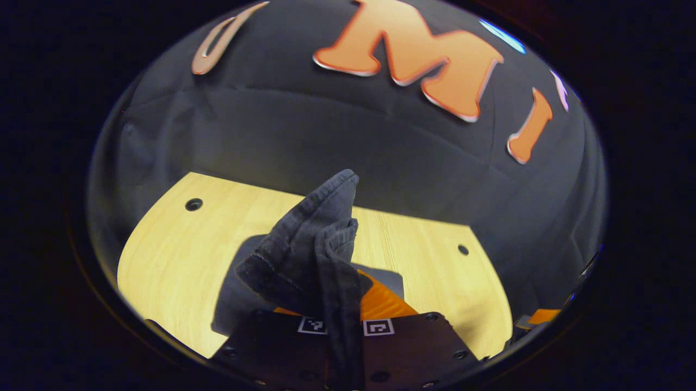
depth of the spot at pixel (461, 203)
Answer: 53.4cm.
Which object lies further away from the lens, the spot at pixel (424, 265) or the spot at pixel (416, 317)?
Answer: The spot at pixel (424, 265).
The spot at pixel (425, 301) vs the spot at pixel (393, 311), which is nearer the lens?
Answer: The spot at pixel (393, 311).
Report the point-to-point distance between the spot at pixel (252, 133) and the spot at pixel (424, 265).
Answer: 60.7cm.
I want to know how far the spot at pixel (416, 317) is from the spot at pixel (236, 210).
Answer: 47.9cm.
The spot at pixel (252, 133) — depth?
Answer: 36.9cm.
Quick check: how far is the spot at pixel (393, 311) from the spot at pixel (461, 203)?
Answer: 60.2cm.
